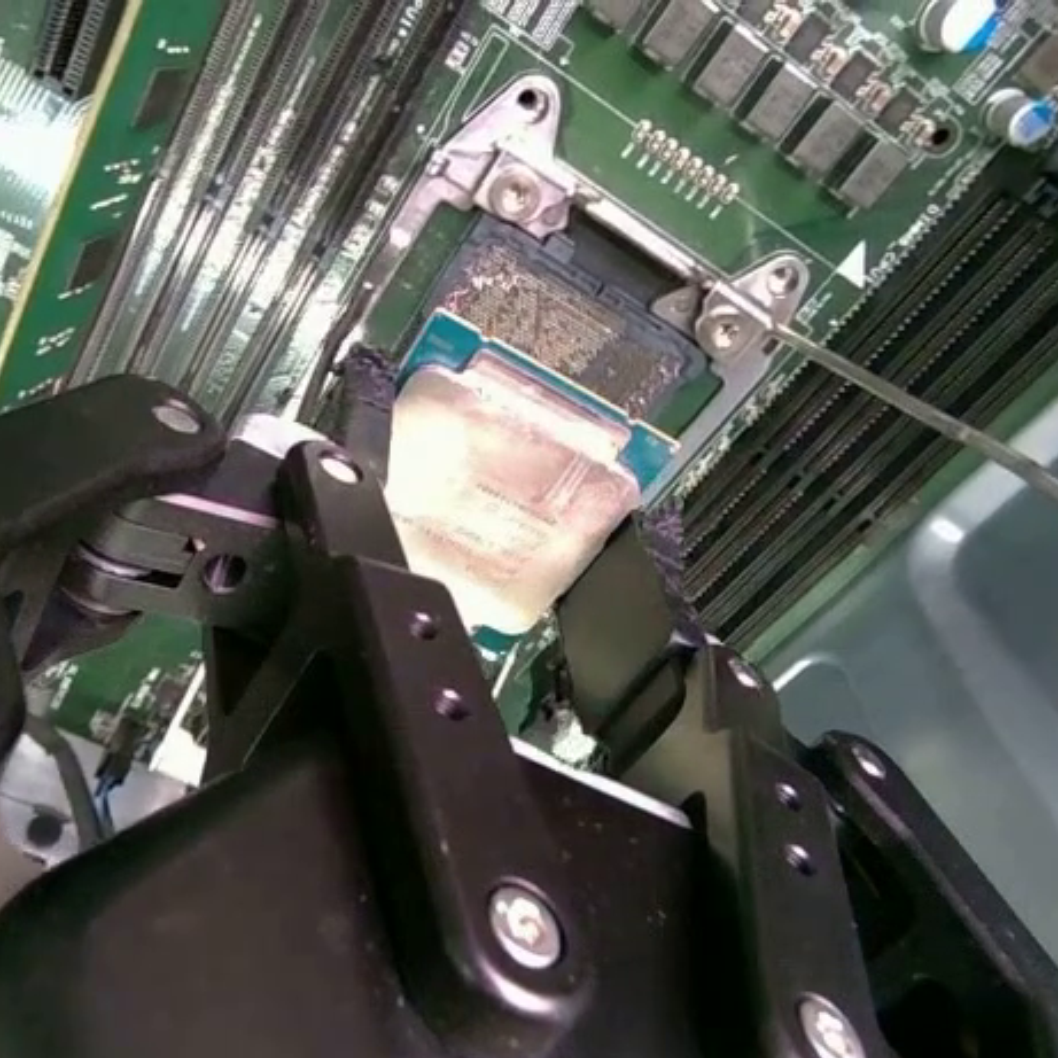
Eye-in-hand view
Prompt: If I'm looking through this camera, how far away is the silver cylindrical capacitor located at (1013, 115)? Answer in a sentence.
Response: The distance from the camera to the silver cylindrical capacitor located at (1013, 115) is 142 mm.

